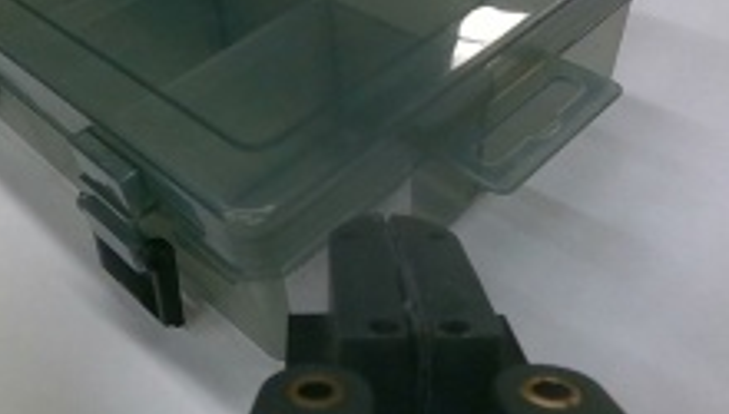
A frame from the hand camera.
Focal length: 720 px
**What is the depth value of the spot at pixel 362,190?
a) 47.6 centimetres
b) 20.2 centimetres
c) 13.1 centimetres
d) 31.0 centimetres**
c)

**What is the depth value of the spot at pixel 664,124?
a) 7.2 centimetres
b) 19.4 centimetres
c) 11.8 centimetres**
b)

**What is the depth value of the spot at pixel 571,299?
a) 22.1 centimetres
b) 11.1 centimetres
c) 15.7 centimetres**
c)

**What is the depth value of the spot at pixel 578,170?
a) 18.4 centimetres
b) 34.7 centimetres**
a)

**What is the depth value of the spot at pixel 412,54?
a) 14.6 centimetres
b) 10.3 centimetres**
a)

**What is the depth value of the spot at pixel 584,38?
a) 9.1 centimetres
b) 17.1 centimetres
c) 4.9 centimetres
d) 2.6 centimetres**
b)

